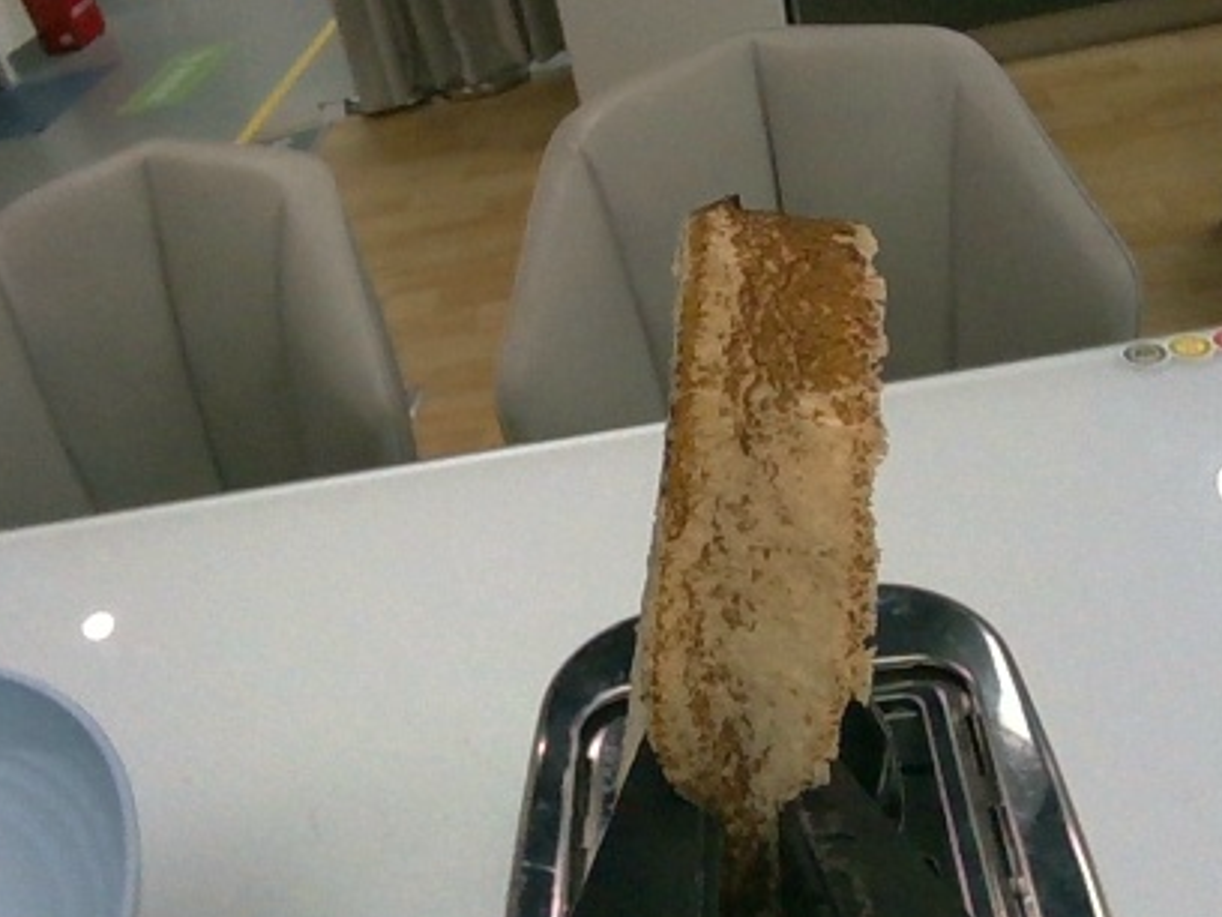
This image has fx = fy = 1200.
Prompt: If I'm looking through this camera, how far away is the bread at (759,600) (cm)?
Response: 9.0 cm, roughly.

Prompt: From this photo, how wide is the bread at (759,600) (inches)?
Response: It measures about 0.7 in.

